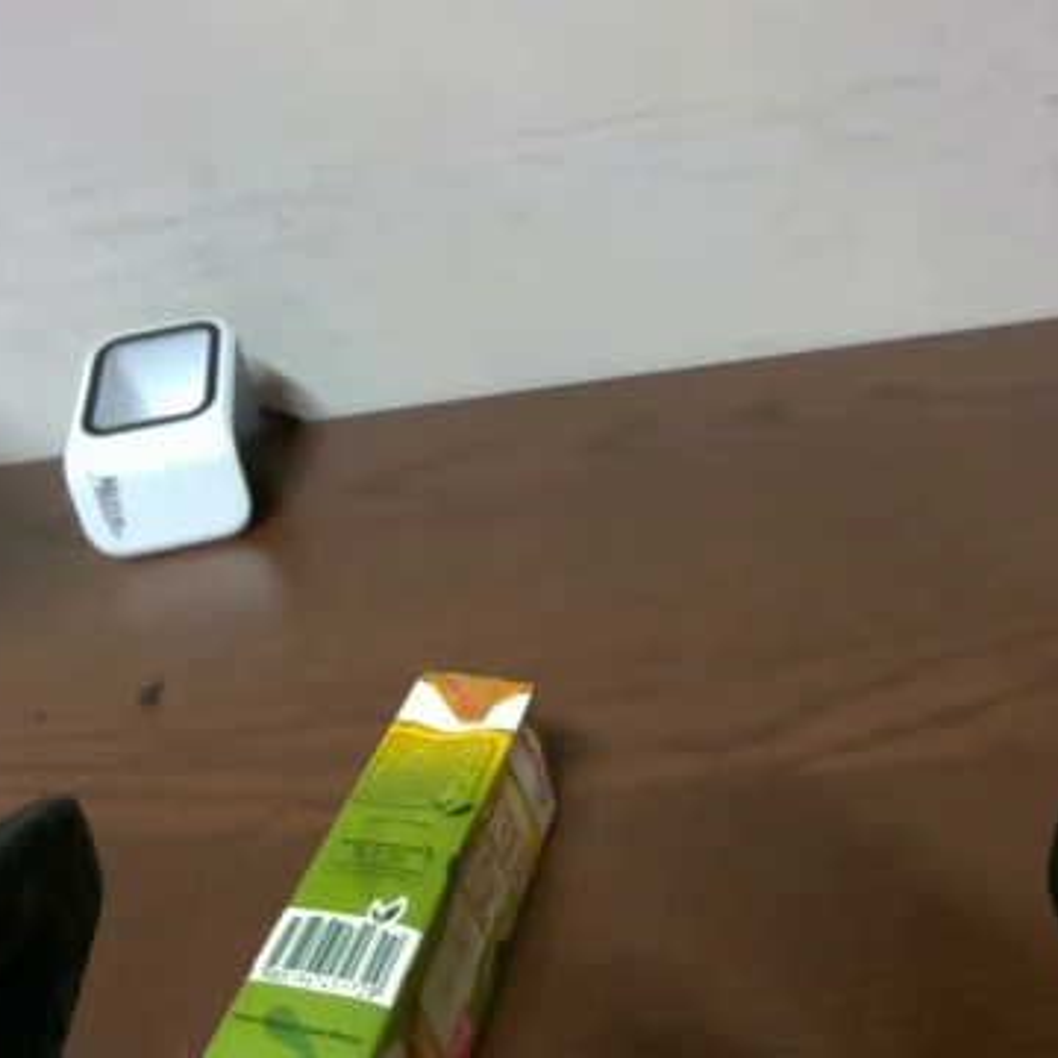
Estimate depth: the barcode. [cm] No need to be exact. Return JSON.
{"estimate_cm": 22}
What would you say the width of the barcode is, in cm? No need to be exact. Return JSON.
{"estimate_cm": 2}
